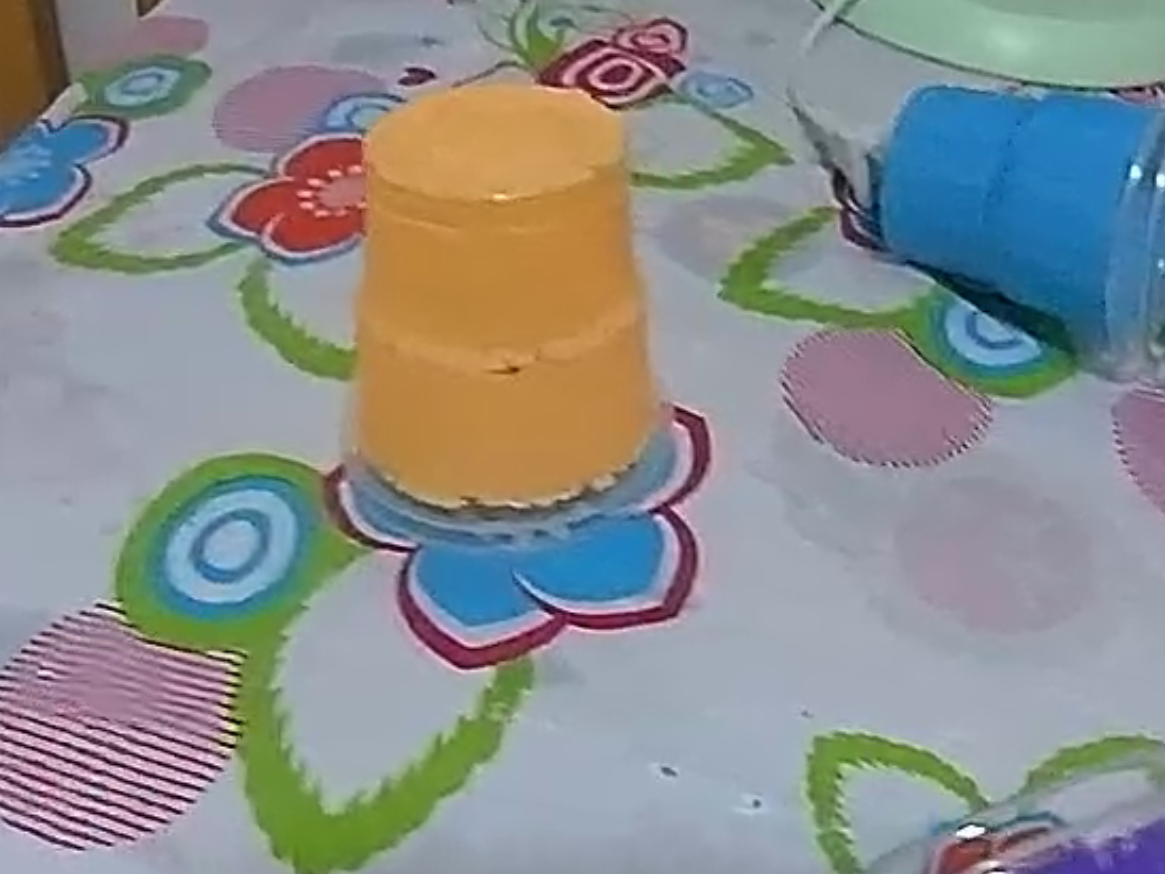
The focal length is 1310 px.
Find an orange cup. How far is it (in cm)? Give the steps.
Location: (507, 373)
Edge pixels: (507, 83), (507, 507)
Apparent size = 507 - 83 = 424 px
Physical size: about 8.9 cm
Distance = focal length * physical size / apparent size = 1310 * 8.9 / 424 = 27.5 cm
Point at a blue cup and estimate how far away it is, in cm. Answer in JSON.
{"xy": [1049, 198], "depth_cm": 31.2}
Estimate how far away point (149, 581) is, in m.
0.264
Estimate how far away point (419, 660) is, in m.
0.257
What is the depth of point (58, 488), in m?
0.281
